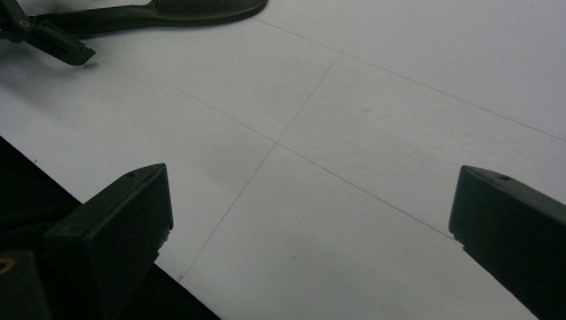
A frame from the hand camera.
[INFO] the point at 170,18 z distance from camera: 10.1 inches.
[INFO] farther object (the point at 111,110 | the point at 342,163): The point at 111,110.
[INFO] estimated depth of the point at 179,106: 9.0 inches.
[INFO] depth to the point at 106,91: 9.6 inches.
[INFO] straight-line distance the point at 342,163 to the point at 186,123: 4.7 inches.
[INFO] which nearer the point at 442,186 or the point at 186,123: The point at 442,186.
